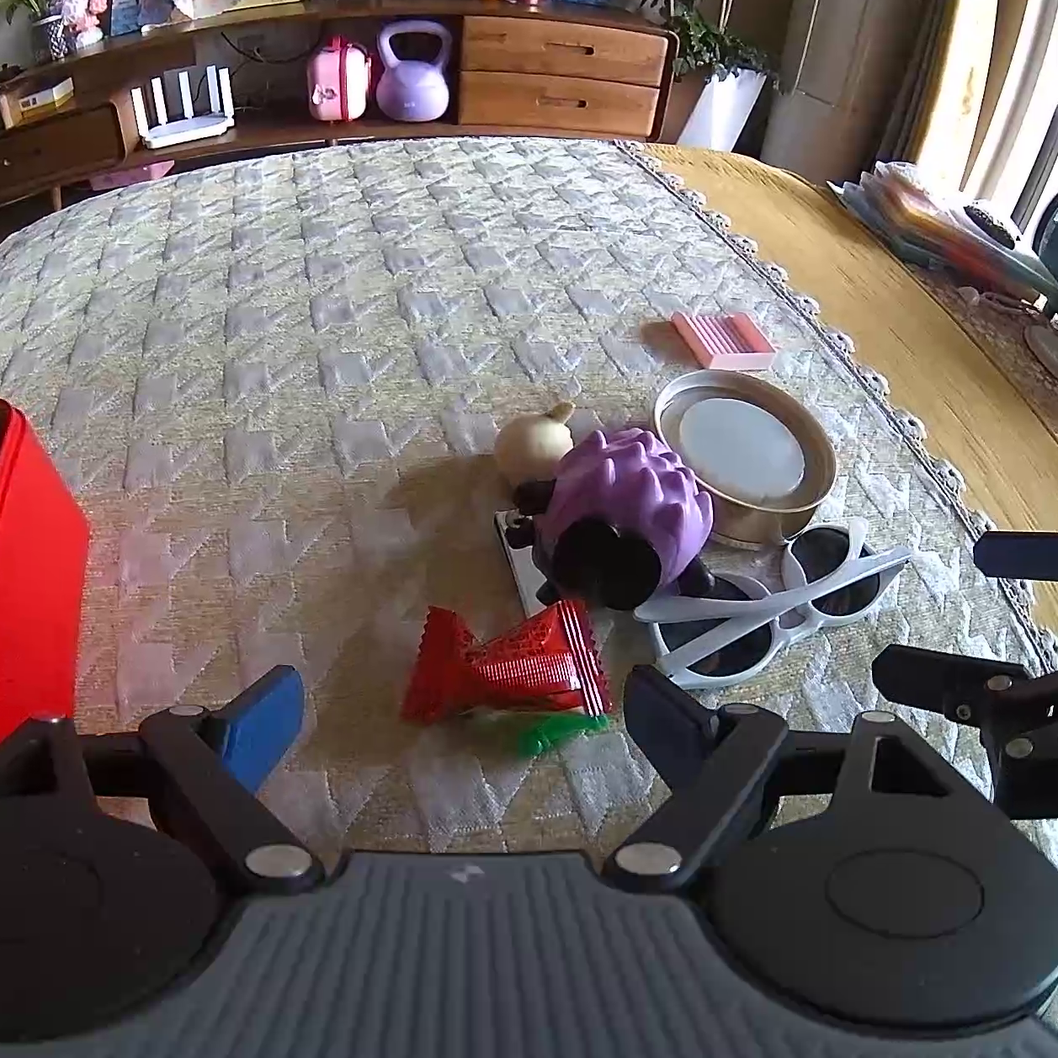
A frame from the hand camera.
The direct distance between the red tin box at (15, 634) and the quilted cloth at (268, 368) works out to 0.163 m.
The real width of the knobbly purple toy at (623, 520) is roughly 0.055 m.
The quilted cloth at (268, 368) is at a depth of 0.264 m.
